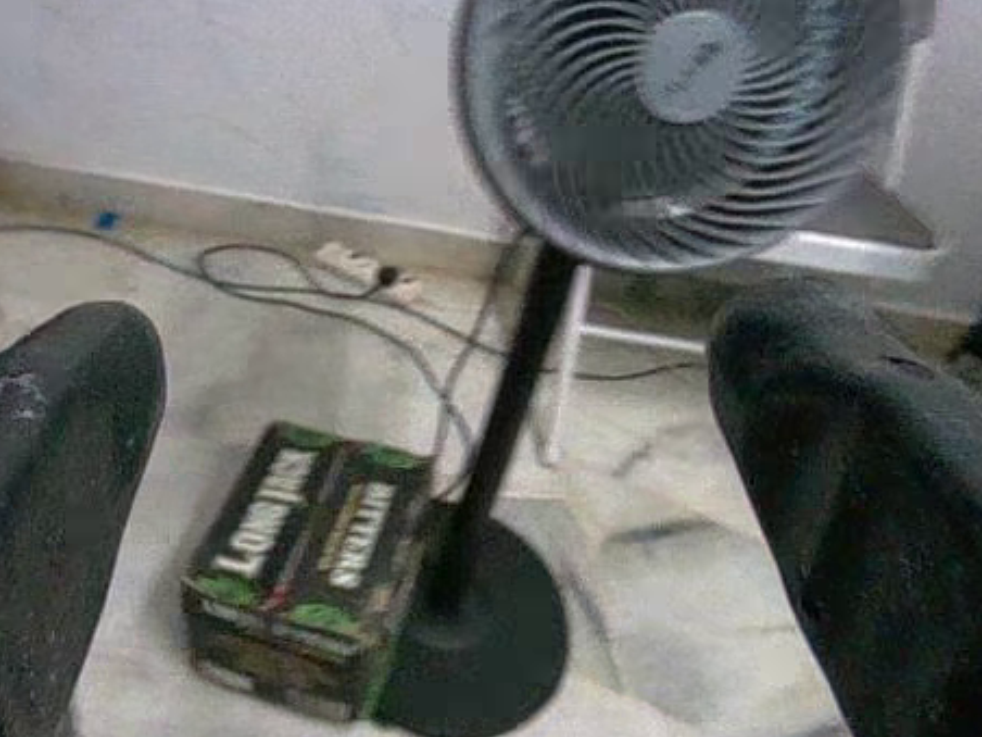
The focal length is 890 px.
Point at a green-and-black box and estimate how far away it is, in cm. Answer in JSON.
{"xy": [303, 572], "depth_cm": 81.0}
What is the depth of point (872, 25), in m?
0.49
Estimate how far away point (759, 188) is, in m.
0.53
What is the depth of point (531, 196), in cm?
52.7
